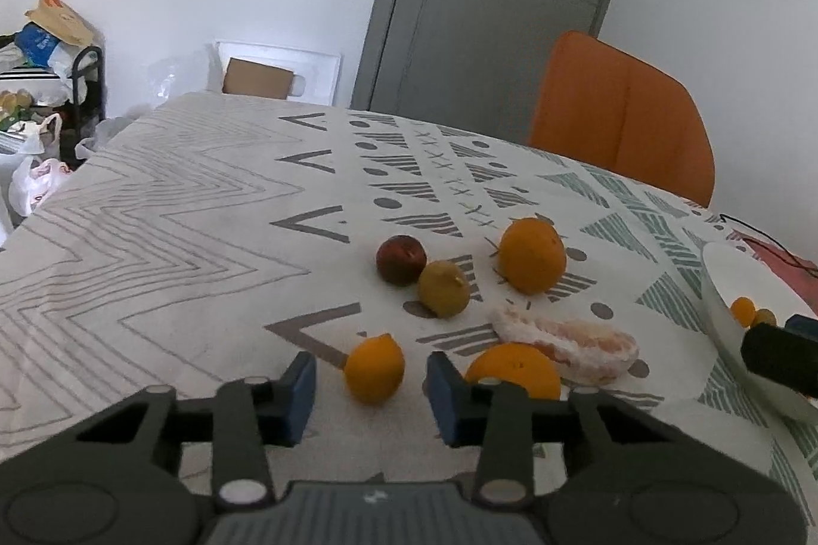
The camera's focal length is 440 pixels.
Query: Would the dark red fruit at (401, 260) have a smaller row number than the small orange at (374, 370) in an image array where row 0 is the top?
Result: Yes.
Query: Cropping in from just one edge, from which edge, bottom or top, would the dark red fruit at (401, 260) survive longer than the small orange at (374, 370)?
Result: Bottom.
